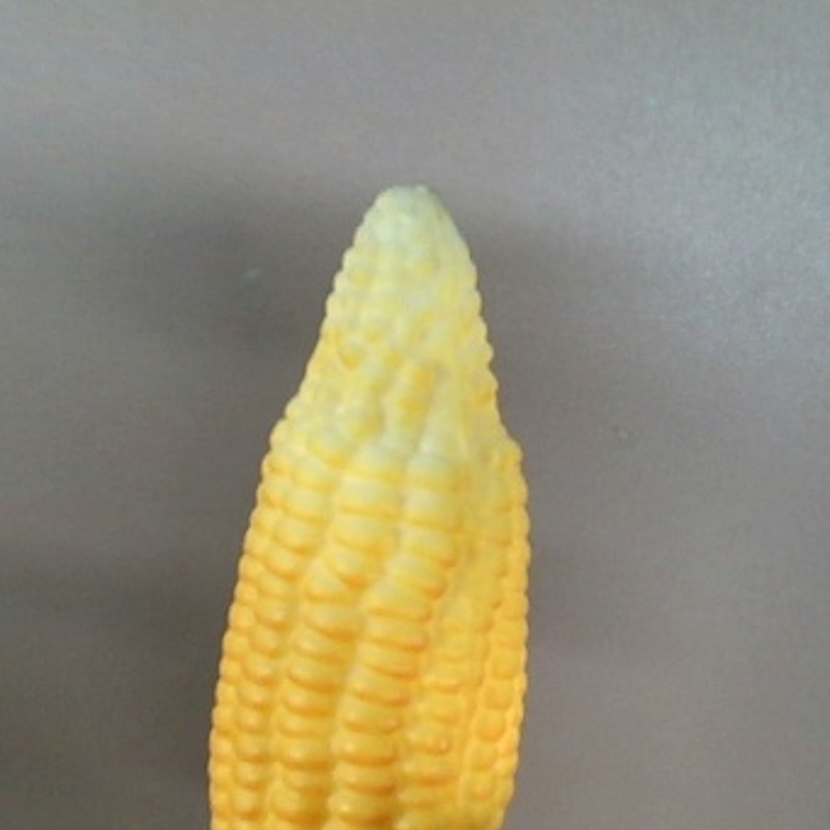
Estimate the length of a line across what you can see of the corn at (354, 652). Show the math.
Real span: about 4.5 cm
Edges: (224, 639), (524, 670)
Span in the image = sqrt((524 - 224)^2 + (670 - 639)^2) = 302 px
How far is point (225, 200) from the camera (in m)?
0.269
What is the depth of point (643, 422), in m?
0.268
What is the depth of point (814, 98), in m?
0.237
